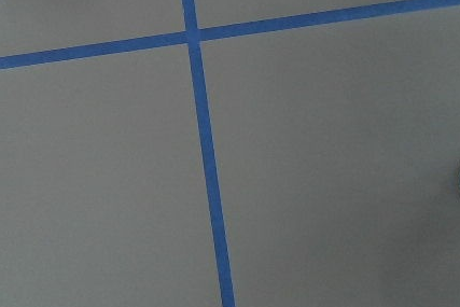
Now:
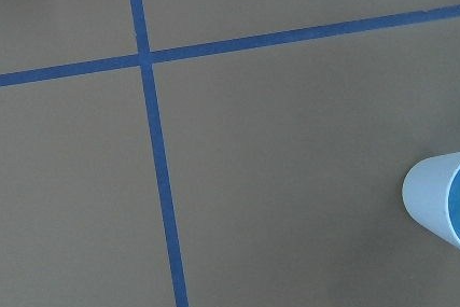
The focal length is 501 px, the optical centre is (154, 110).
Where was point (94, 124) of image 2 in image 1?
[139, 102]
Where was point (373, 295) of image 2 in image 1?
[426, 286]
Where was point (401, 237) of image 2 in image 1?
[458, 227]
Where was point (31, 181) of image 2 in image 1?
[75, 158]
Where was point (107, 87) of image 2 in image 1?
[153, 65]
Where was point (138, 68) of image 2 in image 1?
[185, 46]
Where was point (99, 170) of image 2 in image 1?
[144, 149]
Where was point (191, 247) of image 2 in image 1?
[236, 230]
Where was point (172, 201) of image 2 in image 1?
[218, 183]
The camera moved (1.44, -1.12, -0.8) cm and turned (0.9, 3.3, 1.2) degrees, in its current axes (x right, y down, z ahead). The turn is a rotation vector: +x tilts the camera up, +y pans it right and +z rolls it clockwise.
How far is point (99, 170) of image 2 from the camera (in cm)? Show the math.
In image 1: (144, 149)
Lens distortion: small
With the camera's turn undone = (144, 149) rotated by (-0.9, -3.3, -1.2) degrees = (116, 158)
Shift in x = 116 - 99 = 17 px
Pixels from centre = 116 - 154 = -38 px
Depth = (focal length * move right - pixels from centre * move ahead) / shift = (501 * 1.44 - (-38) * (-0.8)) / 17 = (721.44 - 30.4) / 17 = 691.04 / 17 = 40.6 cm
